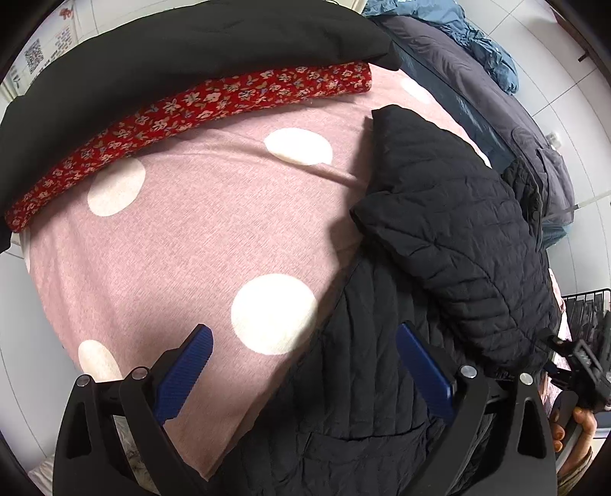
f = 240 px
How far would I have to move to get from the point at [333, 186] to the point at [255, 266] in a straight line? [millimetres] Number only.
119
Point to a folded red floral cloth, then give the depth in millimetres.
[183, 115], 181 millimetres
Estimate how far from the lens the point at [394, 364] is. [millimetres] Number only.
179
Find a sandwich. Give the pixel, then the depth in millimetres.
not visible
